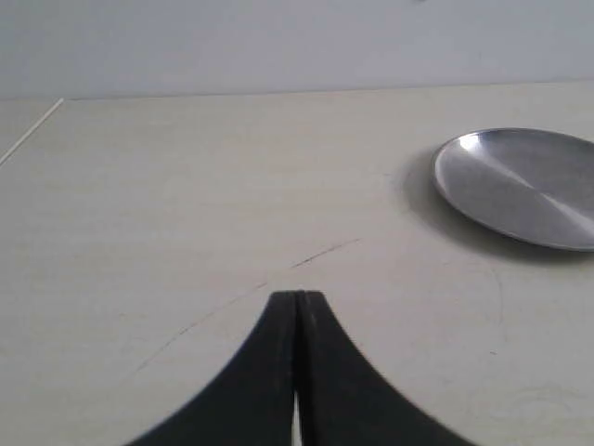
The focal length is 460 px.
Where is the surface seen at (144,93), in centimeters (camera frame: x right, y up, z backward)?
(-22.4, 16.1, -68.0)

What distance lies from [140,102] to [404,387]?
0.550 m

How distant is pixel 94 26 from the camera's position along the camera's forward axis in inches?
24.40

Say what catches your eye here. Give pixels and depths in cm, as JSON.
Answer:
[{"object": "thin curved scratch", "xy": [320, 253], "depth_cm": 38.6}]

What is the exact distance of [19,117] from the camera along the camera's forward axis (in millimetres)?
641

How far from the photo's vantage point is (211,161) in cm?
52.2

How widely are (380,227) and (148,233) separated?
210mm

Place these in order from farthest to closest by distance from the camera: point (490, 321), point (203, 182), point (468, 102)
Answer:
point (468, 102) > point (203, 182) > point (490, 321)

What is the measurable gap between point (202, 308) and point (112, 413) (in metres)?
0.089

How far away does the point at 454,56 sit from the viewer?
2.108 ft

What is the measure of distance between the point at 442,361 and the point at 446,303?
5.1 centimetres

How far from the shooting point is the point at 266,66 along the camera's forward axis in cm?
65.3

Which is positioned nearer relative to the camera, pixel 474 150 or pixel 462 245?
pixel 462 245

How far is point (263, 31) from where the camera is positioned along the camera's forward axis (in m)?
0.622

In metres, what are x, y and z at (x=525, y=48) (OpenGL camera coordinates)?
(0.317, 0.211, -0.636)

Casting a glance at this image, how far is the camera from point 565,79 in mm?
662

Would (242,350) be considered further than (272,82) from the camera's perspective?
No

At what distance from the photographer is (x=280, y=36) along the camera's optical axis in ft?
2.055
